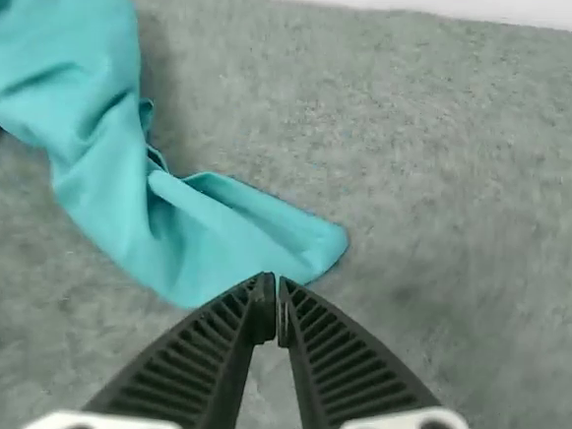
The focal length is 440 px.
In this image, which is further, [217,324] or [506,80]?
[506,80]

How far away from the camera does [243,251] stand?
25.9 cm

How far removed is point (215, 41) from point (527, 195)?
0.26m

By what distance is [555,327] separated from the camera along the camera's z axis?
25.8cm

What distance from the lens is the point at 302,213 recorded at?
0.28m

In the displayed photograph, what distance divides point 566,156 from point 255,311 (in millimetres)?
295

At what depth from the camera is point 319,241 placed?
0.903 ft

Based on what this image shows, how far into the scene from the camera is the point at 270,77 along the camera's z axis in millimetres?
335

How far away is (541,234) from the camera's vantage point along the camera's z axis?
0.28 metres

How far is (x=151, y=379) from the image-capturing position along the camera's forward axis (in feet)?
0.29

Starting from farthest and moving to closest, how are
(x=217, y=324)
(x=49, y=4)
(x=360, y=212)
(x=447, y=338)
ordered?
1. (x=49, y=4)
2. (x=360, y=212)
3. (x=447, y=338)
4. (x=217, y=324)

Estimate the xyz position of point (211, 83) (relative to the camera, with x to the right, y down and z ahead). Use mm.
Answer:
(-55, -97, 329)

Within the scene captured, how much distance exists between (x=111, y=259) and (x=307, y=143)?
0.15m

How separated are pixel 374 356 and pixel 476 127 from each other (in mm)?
274

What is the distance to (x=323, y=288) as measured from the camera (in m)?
0.26

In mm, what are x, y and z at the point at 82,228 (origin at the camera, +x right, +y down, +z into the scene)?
(-116, 8, 260)

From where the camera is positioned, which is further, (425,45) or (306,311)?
(425,45)

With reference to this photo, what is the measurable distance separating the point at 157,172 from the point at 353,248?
126 millimetres

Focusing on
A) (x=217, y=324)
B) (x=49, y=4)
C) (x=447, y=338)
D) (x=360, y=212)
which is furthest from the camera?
(x=49, y=4)

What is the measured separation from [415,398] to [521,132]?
29.8 centimetres

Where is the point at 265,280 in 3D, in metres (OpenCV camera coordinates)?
(-0.006, 0.019, 0.125)

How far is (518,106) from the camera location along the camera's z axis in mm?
332
